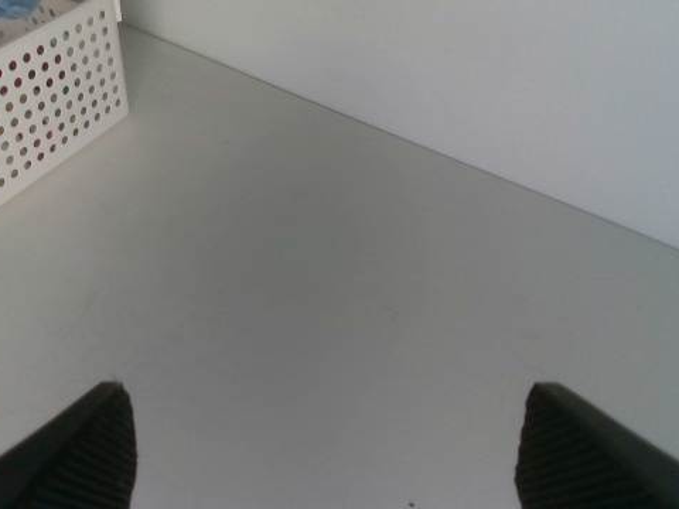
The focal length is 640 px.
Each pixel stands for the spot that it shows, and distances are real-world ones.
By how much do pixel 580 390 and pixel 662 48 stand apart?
27.1cm

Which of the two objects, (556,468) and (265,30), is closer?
(556,468)

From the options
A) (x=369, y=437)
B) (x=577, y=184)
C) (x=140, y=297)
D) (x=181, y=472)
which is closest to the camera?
(x=181, y=472)

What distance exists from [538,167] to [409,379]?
0.876 ft

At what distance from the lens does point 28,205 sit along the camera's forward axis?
1.985 ft

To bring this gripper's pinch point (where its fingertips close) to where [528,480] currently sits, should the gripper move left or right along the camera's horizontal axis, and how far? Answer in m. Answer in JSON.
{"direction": "right", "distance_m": 0.035}

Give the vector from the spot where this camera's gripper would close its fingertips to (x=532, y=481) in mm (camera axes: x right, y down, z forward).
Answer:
(35, 8, -4)

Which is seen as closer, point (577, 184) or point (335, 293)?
point (335, 293)

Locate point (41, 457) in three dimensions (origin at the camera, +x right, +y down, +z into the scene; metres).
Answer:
(-0.040, 0.027, 0.084)

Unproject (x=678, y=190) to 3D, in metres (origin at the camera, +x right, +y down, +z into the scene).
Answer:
(0.293, -0.056, 0.580)

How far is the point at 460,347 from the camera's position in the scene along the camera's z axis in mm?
523

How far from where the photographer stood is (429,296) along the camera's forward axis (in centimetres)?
55.8

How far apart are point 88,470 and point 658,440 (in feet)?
1.557

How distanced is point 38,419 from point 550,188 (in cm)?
50.1

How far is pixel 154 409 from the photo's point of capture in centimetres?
46.5

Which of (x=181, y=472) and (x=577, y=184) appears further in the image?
(x=577, y=184)

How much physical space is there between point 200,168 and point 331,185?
138mm

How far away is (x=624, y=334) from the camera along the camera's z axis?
541 mm

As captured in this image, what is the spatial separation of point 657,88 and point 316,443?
390mm

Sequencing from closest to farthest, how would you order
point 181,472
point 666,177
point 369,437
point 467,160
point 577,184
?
point 181,472
point 369,437
point 666,177
point 577,184
point 467,160

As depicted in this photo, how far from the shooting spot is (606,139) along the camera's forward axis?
0.585 m

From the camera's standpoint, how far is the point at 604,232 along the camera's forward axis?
0.626m

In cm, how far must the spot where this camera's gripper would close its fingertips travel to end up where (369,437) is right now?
35.8

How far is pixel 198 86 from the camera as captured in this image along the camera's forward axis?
0.763 m

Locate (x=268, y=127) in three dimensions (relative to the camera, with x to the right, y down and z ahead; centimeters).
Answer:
(-8.0, -14.2, 71.3)

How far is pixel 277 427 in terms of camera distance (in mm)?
462

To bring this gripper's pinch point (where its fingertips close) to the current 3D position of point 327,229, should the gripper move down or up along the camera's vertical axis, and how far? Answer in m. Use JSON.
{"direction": "up", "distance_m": 0.055}
